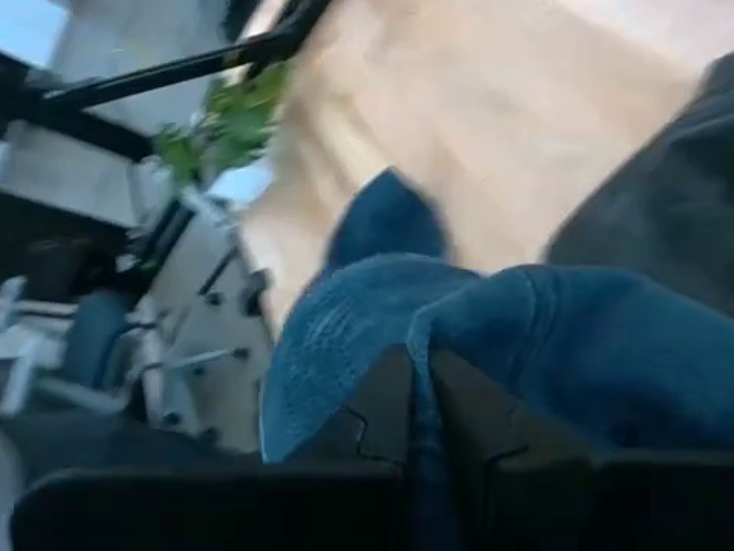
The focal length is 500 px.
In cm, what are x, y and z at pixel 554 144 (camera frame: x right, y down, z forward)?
(14.2, -9.9, 37.7)

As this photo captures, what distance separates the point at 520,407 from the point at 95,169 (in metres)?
4.194

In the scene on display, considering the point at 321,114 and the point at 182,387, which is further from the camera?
the point at 182,387

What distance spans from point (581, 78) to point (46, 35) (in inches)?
223.59

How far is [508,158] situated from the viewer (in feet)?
1.321

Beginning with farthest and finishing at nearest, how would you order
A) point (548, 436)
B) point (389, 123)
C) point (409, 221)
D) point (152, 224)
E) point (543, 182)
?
1. point (152, 224)
2. point (389, 123)
3. point (409, 221)
4. point (543, 182)
5. point (548, 436)

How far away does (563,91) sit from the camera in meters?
0.381

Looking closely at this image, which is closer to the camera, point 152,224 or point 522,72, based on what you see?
point 522,72

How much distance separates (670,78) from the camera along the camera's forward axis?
32.8 cm

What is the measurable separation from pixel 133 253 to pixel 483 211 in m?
0.655

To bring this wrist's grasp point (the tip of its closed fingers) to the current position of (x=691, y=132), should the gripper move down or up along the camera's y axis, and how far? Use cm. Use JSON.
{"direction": "up", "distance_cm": 9.5}

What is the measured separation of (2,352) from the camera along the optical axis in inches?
77.48

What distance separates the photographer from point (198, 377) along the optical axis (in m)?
2.347

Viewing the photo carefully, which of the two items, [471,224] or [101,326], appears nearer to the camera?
[471,224]

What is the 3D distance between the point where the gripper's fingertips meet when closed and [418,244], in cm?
33.0

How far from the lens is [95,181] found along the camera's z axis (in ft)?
11.771

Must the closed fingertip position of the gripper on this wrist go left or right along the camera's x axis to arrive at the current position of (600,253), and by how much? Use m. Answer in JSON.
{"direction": "right", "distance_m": 0.129}

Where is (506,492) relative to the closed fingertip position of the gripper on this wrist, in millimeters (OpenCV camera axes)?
(7, 5, -55)

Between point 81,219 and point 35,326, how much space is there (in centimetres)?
102.9

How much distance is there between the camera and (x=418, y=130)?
479mm

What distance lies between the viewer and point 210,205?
0.678 metres

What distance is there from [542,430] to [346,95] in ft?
1.828

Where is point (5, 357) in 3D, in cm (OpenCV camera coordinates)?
(-146.2, 33.1, 195.1)

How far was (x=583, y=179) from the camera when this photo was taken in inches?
13.99

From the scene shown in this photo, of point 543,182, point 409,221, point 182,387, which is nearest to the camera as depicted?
point 543,182

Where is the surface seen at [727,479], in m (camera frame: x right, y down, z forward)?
(0.025, 0.014, 0.034)

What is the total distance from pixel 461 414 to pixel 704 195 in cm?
24.9
